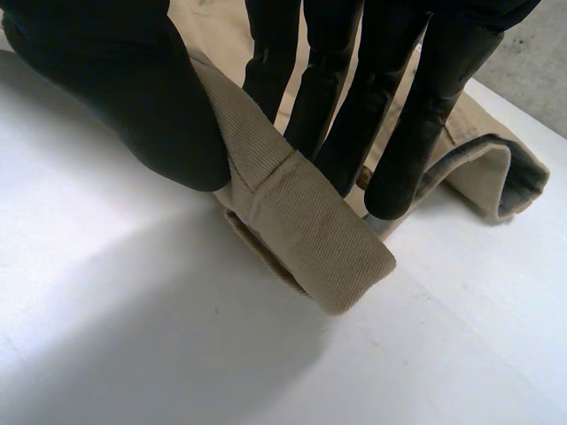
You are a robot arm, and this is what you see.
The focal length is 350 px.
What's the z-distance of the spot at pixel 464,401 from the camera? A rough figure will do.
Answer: From the viewpoint of this photo, the spot at pixel 464,401 is 154 millimeters away.
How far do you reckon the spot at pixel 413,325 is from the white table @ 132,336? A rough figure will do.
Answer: The distance of the spot at pixel 413,325 from the white table @ 132,336 is about 127 millimeters.
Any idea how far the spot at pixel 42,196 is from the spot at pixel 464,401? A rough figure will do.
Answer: The vector from the spot at pixel 42,196 to the spot at pixel 464,401 has a length of 205 millimeters.
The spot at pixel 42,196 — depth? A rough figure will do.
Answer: In camera coordinates, the spot at pixel 42,196 has a depth of 148 millimeters.
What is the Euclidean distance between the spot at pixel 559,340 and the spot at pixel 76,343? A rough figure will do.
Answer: The distance of the spot at pixel 559,340 from the spot at pixel 76,343 is about 247 millimeters.
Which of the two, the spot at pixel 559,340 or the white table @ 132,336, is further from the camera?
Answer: Comparing how far the spot at pixel 559,340 and the white table @ 132,336 are from the camera, the farther is the spot at pixel 559,340.
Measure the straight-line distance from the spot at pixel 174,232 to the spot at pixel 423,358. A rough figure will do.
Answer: Straight-line distance, the spot at pixel 174,232 to the spot at pixel 423,358: 128 millimeters.
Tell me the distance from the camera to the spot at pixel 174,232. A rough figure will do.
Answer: The distance between the lens and the spot at pixel 174,232 is 156 millimeters.
